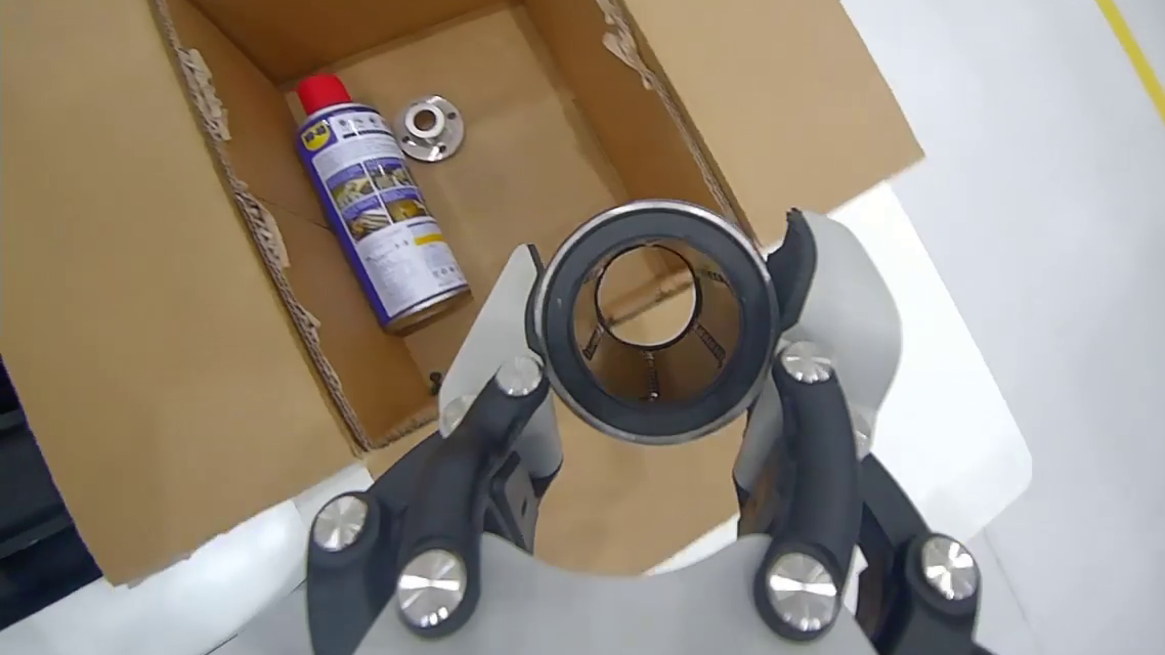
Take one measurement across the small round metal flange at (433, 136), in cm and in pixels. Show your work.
True size: about 5.1 cm
Edge pixels: (419, 99), (442, 160)
Apparent size = sqrt((442 - 419)^2 + (160 - 99)^2) = 65 px
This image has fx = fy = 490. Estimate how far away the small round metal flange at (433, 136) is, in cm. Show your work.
Distance = focal length * true size / apparent size = 490 * 5.1 / 65 = 38.4 cm
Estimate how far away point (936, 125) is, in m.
1.33
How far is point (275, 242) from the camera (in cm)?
24.7
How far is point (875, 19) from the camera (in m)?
1.36
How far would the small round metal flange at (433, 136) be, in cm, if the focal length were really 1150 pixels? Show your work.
Distance = focal length * true size / apparent size = 1150 * 5.1 / 65 = 90.2 cm
